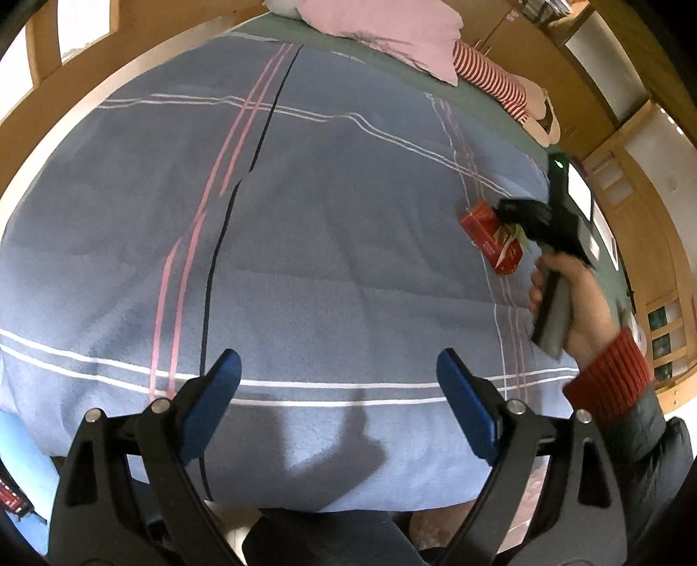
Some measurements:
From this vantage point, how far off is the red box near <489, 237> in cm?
About 27.6 centimetres.
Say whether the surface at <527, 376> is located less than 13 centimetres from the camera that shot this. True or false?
False.
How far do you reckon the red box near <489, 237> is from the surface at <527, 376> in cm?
About 17.5 centimetres.
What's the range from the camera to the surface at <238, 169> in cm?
About 21.8 centimetres.
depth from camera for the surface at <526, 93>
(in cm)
About 67.1 centimetres.
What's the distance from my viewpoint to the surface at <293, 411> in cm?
About 16.1 centimetres.
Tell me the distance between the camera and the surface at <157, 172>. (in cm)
About 18.8 centimetres.
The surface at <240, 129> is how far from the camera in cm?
About 23.8 centimetres.
